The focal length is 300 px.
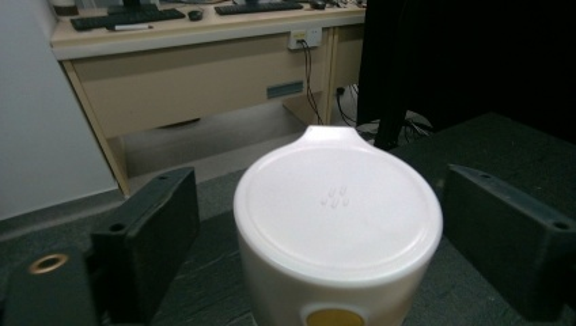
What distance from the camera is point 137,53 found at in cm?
122.8

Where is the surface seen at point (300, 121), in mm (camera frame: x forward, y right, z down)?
(2140, 91, -306)

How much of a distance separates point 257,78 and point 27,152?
104.6 cm

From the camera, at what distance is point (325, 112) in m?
1.825

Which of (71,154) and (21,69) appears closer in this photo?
(21,69)

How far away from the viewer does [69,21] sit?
1.229 m

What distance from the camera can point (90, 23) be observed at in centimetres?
120.6

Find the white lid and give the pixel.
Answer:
(338, 209)

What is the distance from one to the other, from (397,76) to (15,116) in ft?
5.219

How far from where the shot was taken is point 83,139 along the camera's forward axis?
1.271 metres

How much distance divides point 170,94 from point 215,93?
0.213m

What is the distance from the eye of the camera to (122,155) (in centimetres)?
171.8

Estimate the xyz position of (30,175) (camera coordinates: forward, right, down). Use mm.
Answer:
(1249, -1099, 51)

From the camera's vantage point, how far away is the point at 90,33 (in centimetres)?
117.0

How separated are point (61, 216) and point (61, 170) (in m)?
0.249

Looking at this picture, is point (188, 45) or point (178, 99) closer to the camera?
point (188, 45)

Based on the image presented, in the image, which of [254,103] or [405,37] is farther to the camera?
[254,103]

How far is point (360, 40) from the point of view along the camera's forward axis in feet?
5.471
